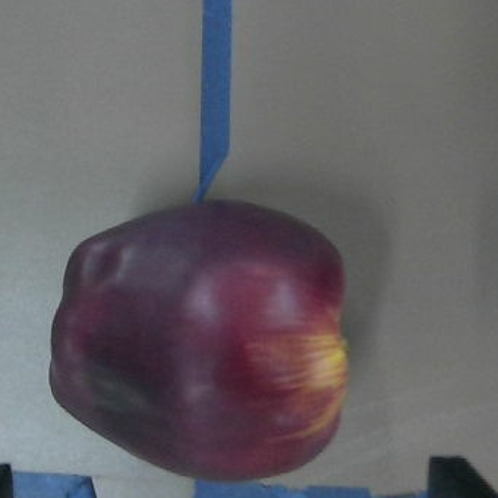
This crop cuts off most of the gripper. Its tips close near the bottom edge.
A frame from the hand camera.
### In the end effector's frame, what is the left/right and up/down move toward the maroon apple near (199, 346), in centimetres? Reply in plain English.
To center the maroon apple near (199, 346) on the tool axis, the gripper moves 0.3 centimetres to the left and 2.6 centimetres up.

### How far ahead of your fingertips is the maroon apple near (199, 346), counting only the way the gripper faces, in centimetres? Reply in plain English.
The along-axis distance from the fingertips to the maroon apple near (199, 346) works out to 2.1 centimetres.

